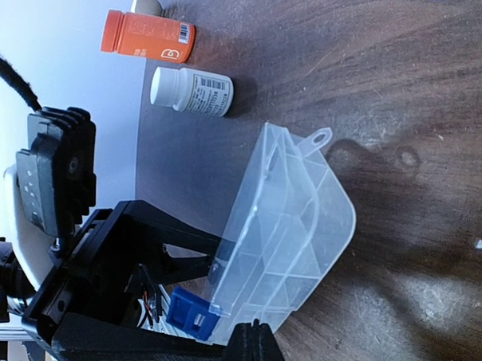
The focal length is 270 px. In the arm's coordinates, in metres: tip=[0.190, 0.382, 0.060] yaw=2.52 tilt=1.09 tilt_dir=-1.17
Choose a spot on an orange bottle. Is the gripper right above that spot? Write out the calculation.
Orange bottle: pixel (138, 35)
Going straight down, the gripper lands at: (337, 305)
Gap right in the picture ≈ -0.180 m
Gap up in the picture ≈ 0.235 m
Picture right, in the arm's axes = (cos(yaw), sin(yaw)) = (cos(2.52), sin(2.52)) = (-0.813, 0.582)
Picture up, in the arm's axes = (-sin(yaw), cos(yaw)) = (-0.582, -0.813)
Move = gap right * picture right + gap up * picture up = -0.180 * (-0.813, 0.582) + 0.235 * (-0.582, -0.813) = (0.010, -0.296) m
Goal = tip + move = (0.190, 0.382) + (0.010, -0.296) = (0.200, 0.086) m
Length of the move = sqrt(0.010^2 + (-0.296)^2) = 0.296 m
Lined up (within 0.02 m)? 0.296 >= 0.02, so no
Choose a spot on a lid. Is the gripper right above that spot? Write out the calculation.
Lid: pixel (163, 89)
Going straight down, the gripper lands at: (337, 305)
Gap right in the picture ≈ -0.093 m
Gap up in the picture ≈ 0.130 m
Picture right, in the arm's axes = (cos(yaw), sin(yaw)) = (cos(2.52), sin(2.52)) = (-0.813, 0.582)
Picture up, in the arm's axes = (-sin(yaw), cos(yaw)) = (-0.582, -0.813)
Move = gap right * picture right + gap up * picture up = -0.093 * (-0.813, 0.582) + 0.130 * (-0.582, -0.813) = (0.000, -0.160) m
Goal = tip + move = (0.190, 0.382) + (0.000, -0.160) = (0.190, 0.222) m
Length of the move = sqrt(0.000^2 + (-0.160)^2) = 0.160 m
Lined up (within 0.02 m)? 0.160 >= 0.02, so no
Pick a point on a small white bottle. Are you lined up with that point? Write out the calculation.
Small white bottle: pixel (188, 89)
Going straight down, the gripper lands at: (337, 305)
Gap right in the picture ≈ -0.089 m
Gap up in the picture ≈ 0.132 m
Picture right, in the arm's axes = (cos(yaw), sin(yaw)) = (cos(2.52), sin(2.52)) = (-0.813, 0.582)
Picture up, in the arm's axes = (-sin(yaw), cos(yaw)) = (-0.582, -0.813)
Move = gap right * picture right + gap up * picture up = -0.089 * (-0.813, 0.582) + 0.132 * (-0.582, -0.813) = (-0.004, -0.159) m
Goal = tip + move = (0.190, 0.382) + (-0.004, -0.159) = (0.186, 0.223) m
Length of the move = sqrt((-0.004)^2 + (-0.159)^2) = 0.159 m
Lined up (within 0.02 m)? 0.159 >= 0.02, so no
